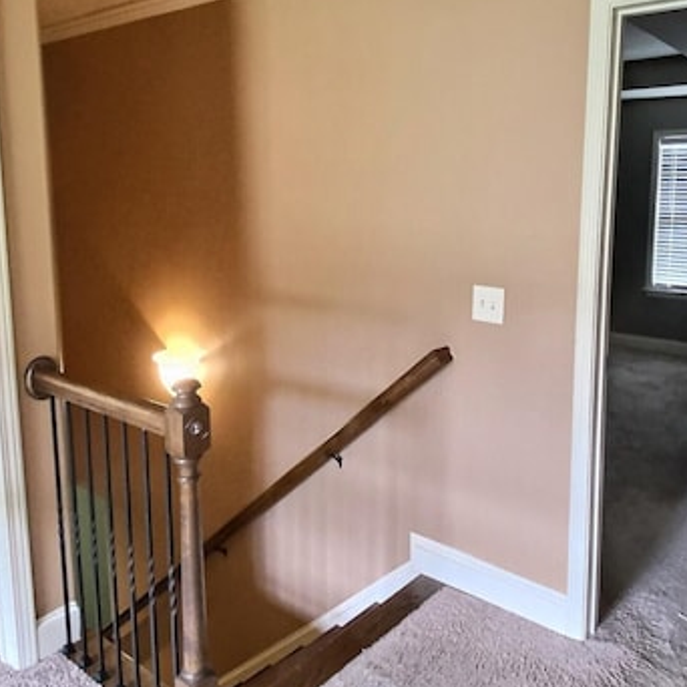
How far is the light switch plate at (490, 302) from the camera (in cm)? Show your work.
Edges: (487, 285), (487, 324)
Actual size ≈ 13.8 cm
Apparent size = 324 - 285 = 39 px
Focal length ≈ 670 px
Distance = focal length · actual size / apparent size = 670 · 13.8 / 39 = 237.1 cm
